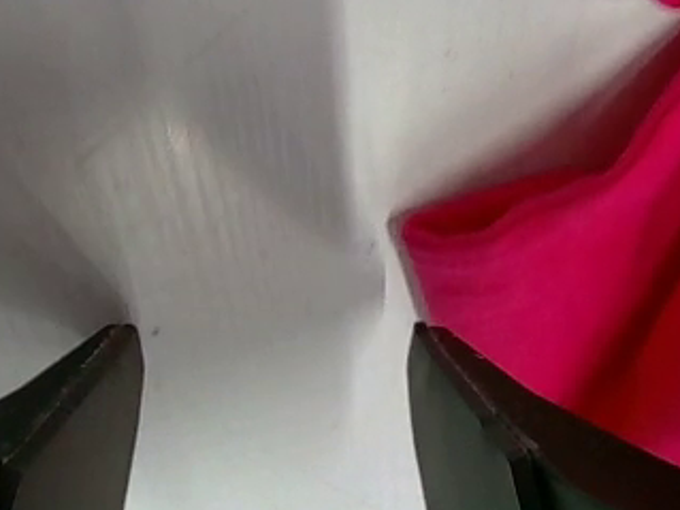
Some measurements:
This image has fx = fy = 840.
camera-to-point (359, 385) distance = 17.9 centimetres
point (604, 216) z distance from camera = 15.1 centimetres
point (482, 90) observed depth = 13.8 centimetres
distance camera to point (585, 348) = 17.1 centimetres
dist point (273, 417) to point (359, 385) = 1.9 centimetres
